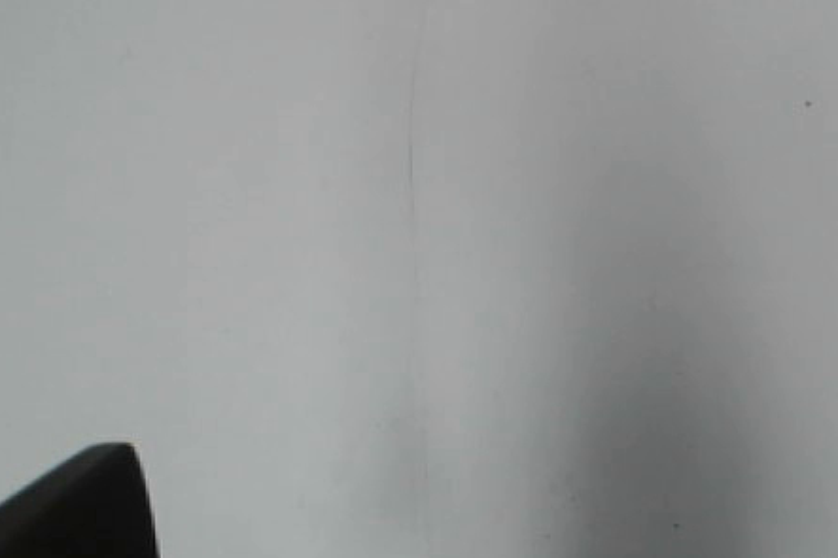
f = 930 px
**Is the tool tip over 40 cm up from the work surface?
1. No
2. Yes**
1.

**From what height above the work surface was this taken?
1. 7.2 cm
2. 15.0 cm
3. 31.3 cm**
3.

